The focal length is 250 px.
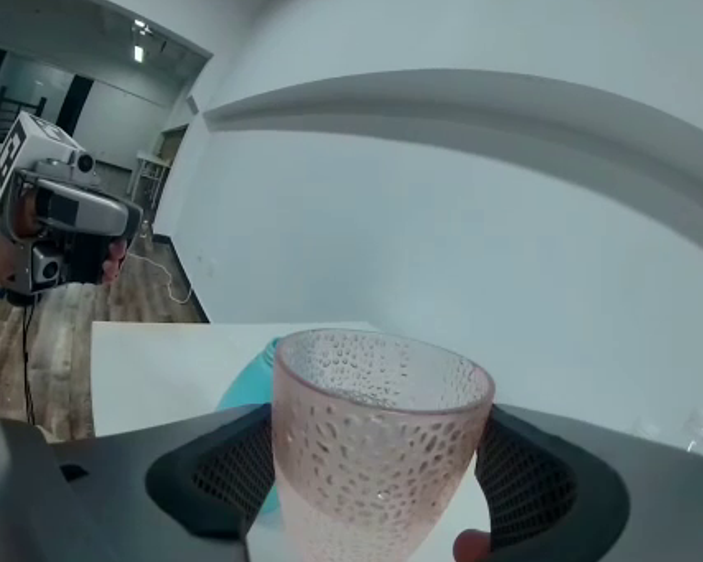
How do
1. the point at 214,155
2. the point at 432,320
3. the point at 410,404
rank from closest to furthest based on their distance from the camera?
the point at 410,404 → the point at 432,320 → the point at 214,155

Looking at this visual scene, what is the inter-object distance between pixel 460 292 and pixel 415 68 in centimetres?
67.4

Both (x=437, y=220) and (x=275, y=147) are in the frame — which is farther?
(x=275, y=147)

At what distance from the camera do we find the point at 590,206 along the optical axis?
0.416m

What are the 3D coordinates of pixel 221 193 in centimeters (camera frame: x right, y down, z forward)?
(-100.0, -66.3, 175.5)

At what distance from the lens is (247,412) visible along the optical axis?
7.6 cm

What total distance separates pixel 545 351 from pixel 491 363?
13.3 cm

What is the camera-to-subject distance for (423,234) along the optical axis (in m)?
0.696

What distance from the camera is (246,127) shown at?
5.586ft

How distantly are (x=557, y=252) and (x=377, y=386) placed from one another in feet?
1.973

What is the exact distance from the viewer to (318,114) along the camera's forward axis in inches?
44.23

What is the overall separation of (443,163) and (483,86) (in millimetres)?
250

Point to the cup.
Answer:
[379, 442]

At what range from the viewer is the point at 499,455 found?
6.1 centimetres

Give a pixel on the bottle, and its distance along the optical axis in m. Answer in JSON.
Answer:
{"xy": [246, 371], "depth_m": 0.155}

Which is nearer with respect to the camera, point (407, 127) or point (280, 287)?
point (407, 127)

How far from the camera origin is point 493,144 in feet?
1.920

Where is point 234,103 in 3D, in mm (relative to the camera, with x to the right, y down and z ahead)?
(-915, -1346, 1591)

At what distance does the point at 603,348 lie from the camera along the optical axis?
37.2 centimetres
